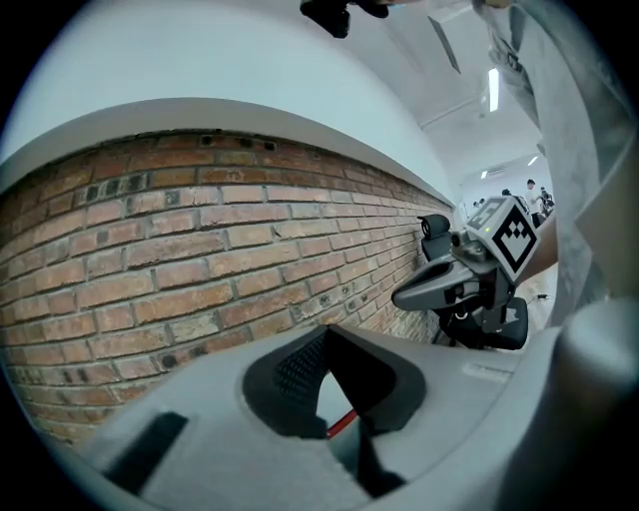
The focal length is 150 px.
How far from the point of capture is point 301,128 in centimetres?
36.3

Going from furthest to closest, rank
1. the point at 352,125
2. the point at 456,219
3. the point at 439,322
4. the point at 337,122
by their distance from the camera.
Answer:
the point at 456,219 > the point at 439,322 > the point at 352,125 > the point at 337,122

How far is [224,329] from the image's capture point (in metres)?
0.288

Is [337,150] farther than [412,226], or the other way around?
[412,226]

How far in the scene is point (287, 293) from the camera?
1.289ft

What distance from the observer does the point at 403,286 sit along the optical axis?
0.192m

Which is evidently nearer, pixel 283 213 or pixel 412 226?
pixel 283 213

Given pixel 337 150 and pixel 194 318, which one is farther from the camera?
pixel 337 150

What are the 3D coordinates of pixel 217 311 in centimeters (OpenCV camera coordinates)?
(-23.6, 13.2, 28.7)

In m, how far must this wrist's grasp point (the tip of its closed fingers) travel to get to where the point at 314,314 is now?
0.350

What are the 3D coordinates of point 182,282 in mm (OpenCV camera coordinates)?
(-300, 63, 252)

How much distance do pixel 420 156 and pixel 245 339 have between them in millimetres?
1748

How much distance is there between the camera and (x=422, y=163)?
1084mm

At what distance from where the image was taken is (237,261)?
330 mm

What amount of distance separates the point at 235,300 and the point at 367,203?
0.657 m

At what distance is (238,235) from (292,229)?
150 mm

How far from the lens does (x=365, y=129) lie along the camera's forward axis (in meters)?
0.517

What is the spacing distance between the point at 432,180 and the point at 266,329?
179.1cm

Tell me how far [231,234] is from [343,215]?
0.399 meters

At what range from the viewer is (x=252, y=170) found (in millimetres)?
375

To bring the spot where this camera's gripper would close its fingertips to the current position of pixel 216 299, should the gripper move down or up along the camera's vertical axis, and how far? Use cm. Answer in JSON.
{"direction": "down", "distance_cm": 5.1}

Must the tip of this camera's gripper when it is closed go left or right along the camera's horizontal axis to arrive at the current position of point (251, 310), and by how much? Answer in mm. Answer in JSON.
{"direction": "left", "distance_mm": 179}

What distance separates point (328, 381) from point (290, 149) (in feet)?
2.624

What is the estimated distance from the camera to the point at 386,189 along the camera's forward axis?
2.712 feet

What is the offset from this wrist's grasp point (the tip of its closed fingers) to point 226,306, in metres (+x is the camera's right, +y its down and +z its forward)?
(-0.227, 0.069, 0.191)

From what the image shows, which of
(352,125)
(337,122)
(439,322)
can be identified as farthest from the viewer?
(439,322)

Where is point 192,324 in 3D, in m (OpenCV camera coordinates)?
(-0.282, 0.155, 0.249)
